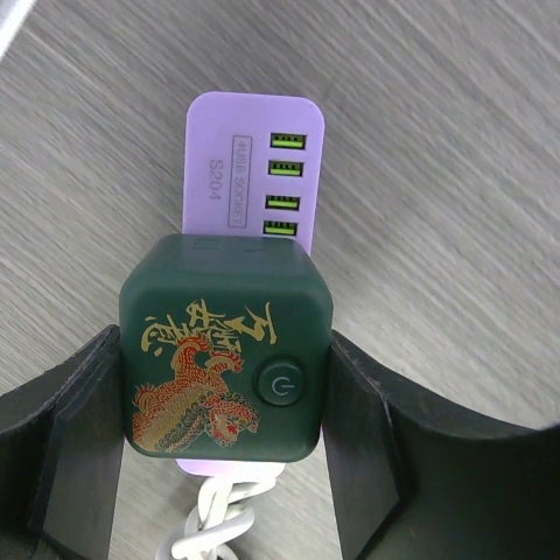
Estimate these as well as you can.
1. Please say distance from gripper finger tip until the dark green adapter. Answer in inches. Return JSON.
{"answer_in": 1.4}
